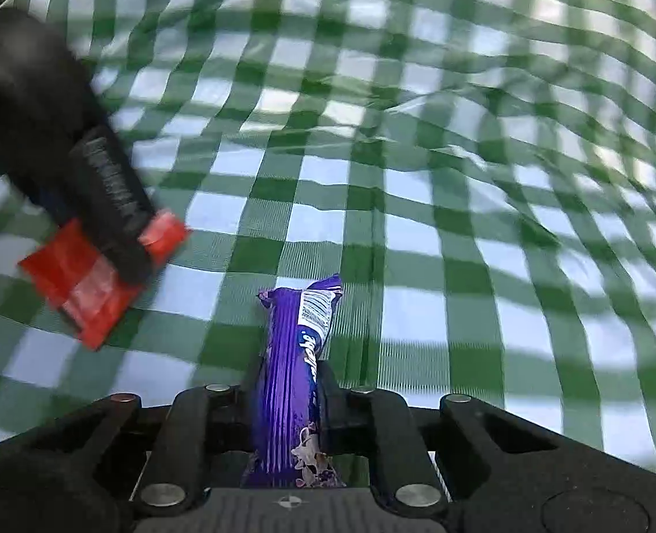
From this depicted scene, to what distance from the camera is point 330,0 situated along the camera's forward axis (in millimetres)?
346

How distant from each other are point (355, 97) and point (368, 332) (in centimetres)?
24.4

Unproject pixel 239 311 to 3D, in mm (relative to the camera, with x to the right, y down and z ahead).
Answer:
(-43, 22, 207)

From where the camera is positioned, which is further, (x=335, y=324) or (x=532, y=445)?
(x=335, y=324)

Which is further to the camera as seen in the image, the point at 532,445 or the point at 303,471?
the point at 303,471

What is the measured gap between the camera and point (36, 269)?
153 mm

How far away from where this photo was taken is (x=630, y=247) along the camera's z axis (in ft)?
0.898

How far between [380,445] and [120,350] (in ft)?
0.501

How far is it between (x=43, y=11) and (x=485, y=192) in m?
0.476

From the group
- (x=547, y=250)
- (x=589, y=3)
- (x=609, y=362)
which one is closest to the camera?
(x=609, y=362)

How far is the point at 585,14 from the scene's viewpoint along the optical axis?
33.7 centimetres

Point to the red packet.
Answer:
(93,280)

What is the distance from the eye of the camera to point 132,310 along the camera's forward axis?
0.201 meters

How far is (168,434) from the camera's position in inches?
2.83

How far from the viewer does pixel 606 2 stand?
0.331 metres

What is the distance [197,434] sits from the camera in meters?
0.074

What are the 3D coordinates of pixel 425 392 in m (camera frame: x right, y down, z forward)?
(0.043, 0.055, 0.181)

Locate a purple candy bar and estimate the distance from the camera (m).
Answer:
(293, 372), 0.125 m

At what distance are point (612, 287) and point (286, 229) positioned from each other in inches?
8.47
